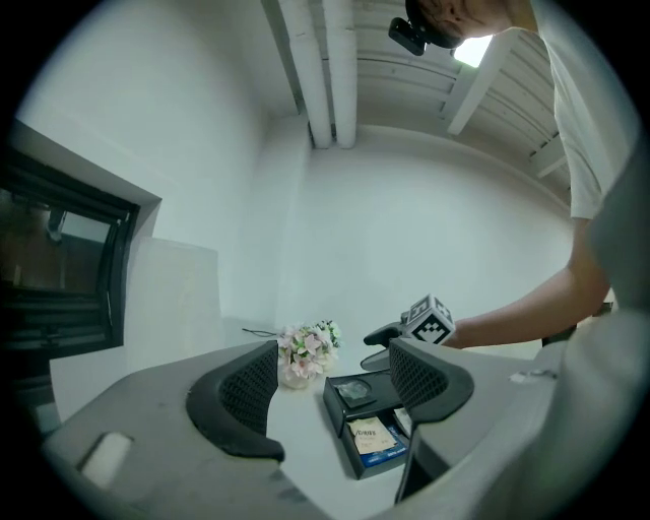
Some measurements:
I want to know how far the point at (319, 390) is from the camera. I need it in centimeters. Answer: Close to 39.3 centimeters.
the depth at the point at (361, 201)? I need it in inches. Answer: It's about 45.8 inches away.
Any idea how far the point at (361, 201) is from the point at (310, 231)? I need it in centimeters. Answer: Estimated: 47.0 centimeters.
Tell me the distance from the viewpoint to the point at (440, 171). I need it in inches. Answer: Roughly 42.5 inches.
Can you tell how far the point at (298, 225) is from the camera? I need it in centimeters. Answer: The camera is 116.4 centimeters from the point at (298, 225).
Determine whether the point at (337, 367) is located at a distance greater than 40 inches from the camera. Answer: nope
